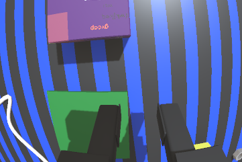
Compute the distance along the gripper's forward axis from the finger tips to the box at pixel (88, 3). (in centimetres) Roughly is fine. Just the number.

3

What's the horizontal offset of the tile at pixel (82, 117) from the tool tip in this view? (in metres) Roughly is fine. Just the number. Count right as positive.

-0.06

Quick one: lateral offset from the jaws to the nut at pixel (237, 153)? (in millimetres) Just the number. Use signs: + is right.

+169

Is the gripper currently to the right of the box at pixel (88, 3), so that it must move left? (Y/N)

Y

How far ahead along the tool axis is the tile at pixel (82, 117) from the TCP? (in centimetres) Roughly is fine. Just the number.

4

